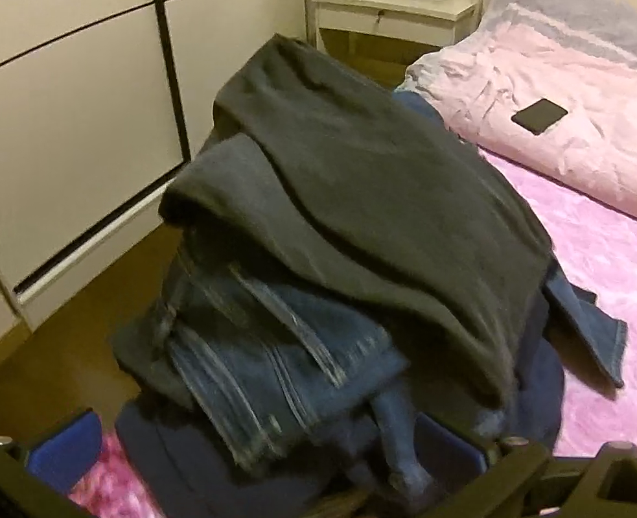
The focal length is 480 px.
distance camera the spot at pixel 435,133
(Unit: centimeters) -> Somewhere near 39.6 cm.
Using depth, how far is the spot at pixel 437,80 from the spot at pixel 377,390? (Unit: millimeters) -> Somewhere around 822 mm.
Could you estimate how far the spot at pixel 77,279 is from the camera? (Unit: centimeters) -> Somewhere near 132.0 cm.
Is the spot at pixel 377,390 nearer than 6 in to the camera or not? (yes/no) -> no
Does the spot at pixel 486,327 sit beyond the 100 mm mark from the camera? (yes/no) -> yes
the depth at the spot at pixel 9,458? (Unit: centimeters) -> Depth: 7.4 cm.
